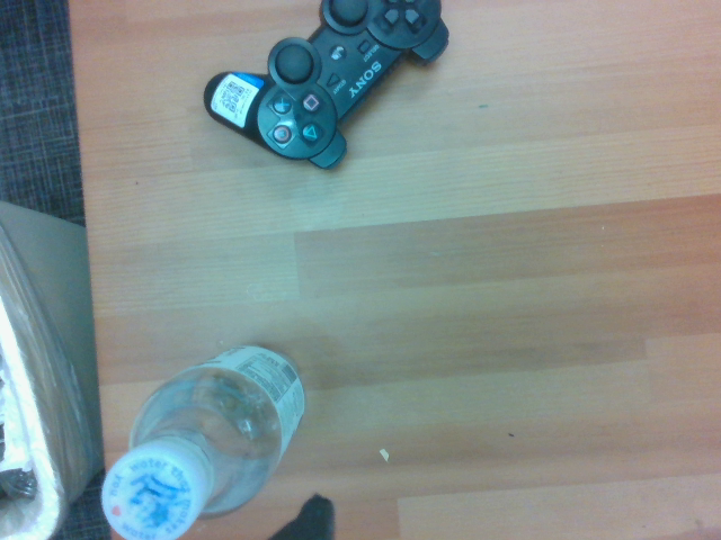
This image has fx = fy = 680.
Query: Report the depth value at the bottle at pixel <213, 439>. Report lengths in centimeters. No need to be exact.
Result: 27 cm
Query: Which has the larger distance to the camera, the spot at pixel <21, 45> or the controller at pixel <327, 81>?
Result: the spot at pixel <21, 45>
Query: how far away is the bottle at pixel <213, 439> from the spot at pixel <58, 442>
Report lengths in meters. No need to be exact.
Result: 0.33 m
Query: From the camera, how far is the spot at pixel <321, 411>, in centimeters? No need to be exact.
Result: 43 cm
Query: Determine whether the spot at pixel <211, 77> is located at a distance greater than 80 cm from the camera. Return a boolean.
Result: false
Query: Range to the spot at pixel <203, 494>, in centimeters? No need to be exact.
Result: 24 cm
